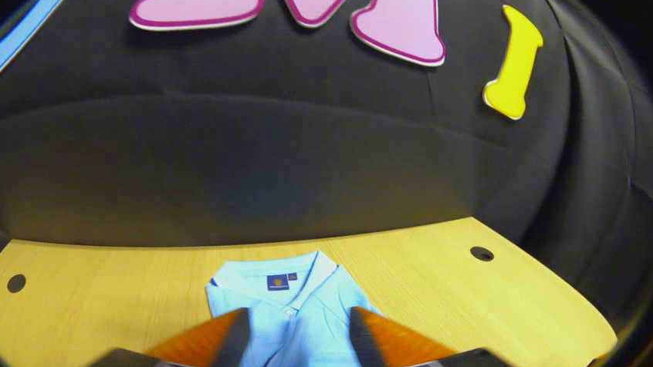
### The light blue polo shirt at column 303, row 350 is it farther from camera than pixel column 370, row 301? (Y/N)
N

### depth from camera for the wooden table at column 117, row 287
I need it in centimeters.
19.8

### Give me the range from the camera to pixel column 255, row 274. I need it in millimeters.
278

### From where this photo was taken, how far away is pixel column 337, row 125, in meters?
0.269

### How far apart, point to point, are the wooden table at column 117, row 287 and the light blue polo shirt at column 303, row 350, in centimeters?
23.9

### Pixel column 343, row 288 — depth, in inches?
10.9

